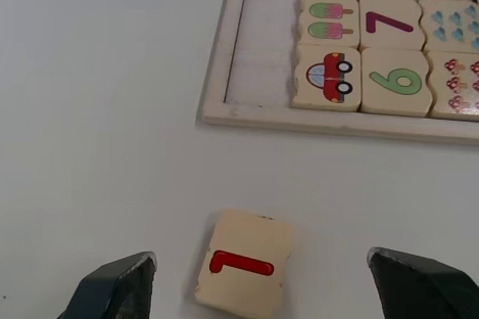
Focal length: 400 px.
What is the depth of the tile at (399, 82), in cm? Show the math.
Real size ~ 2.7 cm
Opposite edges: (363, 82), (426, 82)
Apparent size = 426 - 363 = 63 px
Distance from the camera = focal length * real size / apparent size = 400 * 2.7 / 63 = 17.1 cm
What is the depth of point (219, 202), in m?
0.146
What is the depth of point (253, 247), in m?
0.135
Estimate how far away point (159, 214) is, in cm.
14.5
